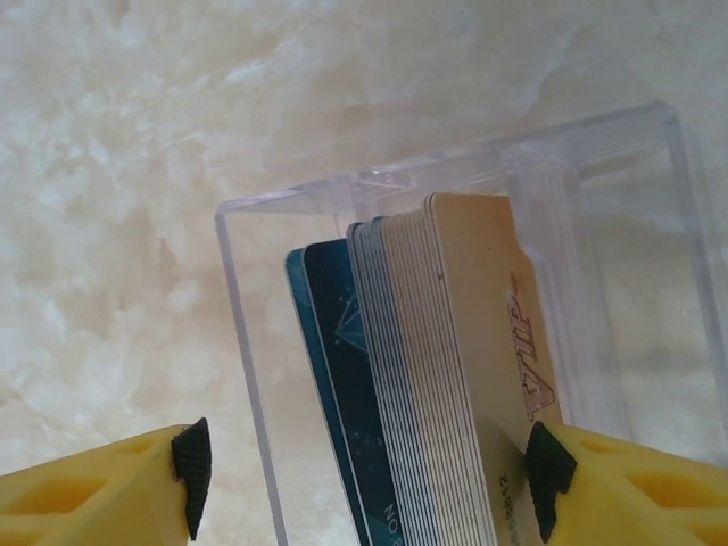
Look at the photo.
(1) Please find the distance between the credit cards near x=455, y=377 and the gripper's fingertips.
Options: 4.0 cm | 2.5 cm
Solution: 2.5 cm
